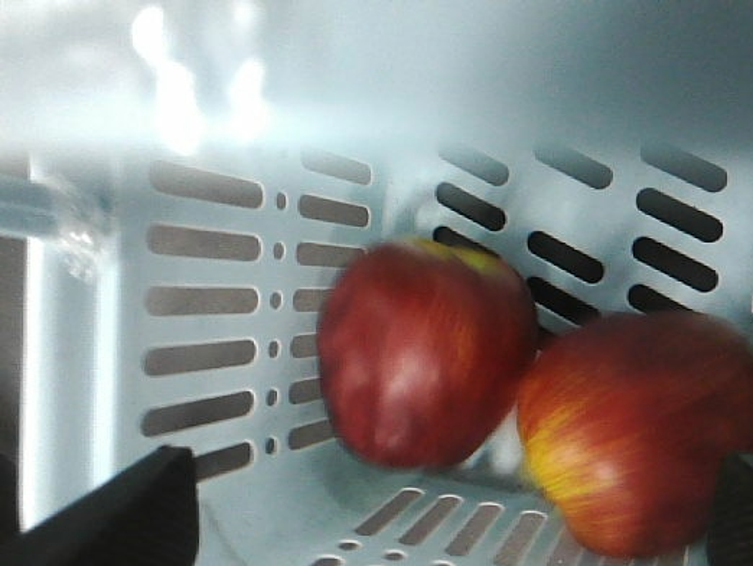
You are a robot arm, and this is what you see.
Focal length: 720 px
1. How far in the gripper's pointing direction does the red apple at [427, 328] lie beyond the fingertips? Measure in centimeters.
10.4
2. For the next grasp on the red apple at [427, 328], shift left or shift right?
left
